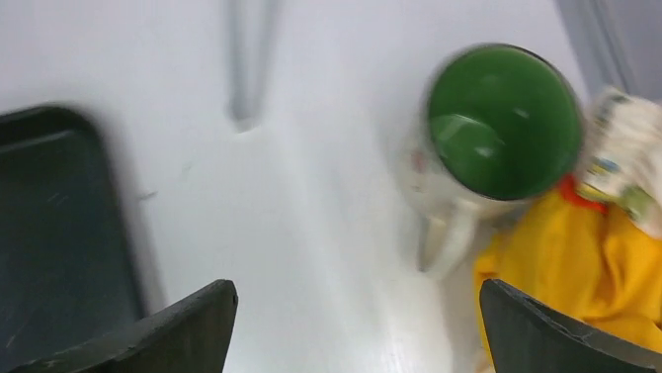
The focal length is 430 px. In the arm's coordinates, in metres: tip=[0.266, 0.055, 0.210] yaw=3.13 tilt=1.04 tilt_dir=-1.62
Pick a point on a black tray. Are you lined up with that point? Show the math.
Black tray: at (41, 289)
Where the gripper would land if lowered vertically: (344, 297)
Error right in the picture ≈ -0.239 m
Error up in the picture ≈ 0.006 m
Picture right, in the arm's axes = (cos(yaw), sin(yaw)) = (cos(3.13), sin(3.13)) = (-1.000, 0.012)
Picture up, in the arm's axes = (-sin(yaw), cos(yaw)) = (-0.012, -1.000)
Move = error right × picture right + error up × picture up = -0.239 × (-1.000, 0.012) + 0.006 × (-0.012, -1.000) = (0.239, -0.009) m
New position = tip + move = (0.266, 0.055) + (0.239, -0.009) = (0.505, 0.046) m
Distance to move = √(0.239² + (-0.009)²) = 0.239 m
Lined up (within 0.02 m)? 0.239 ≥ 0.02, so no
